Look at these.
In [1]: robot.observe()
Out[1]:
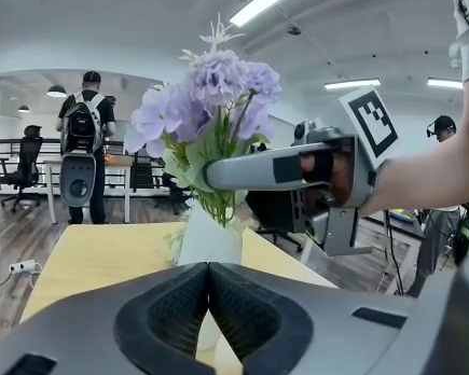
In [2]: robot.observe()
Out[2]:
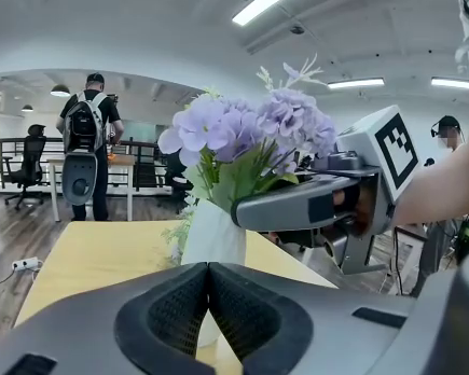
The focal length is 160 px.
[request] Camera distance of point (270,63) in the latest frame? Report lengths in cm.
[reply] 391.8
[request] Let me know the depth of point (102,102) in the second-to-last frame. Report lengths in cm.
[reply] 107.8
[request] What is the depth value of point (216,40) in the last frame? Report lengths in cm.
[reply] 295.9
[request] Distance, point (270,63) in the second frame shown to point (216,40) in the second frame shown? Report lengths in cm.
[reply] 169.0
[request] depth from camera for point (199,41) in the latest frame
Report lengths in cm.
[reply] 277.6
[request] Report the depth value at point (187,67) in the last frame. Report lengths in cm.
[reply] 277.3
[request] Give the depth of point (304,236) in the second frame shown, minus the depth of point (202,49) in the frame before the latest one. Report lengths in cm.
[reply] -269.7
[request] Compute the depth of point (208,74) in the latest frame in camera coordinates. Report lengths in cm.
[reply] 307.4
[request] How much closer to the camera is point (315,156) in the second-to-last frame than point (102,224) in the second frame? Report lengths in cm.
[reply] 29.6
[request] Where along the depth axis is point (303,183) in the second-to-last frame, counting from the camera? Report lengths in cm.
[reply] 12.7
